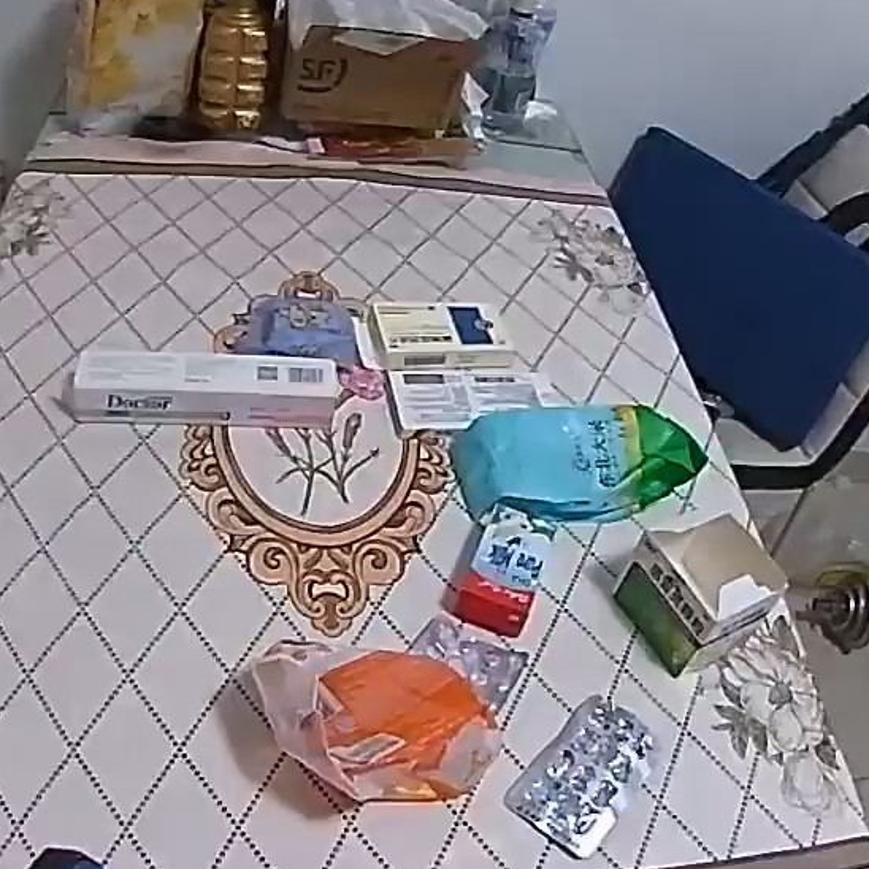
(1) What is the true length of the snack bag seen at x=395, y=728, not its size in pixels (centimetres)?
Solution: around 13.8 centimetres
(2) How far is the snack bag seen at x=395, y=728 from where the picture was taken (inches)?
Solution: around 21.2 inches
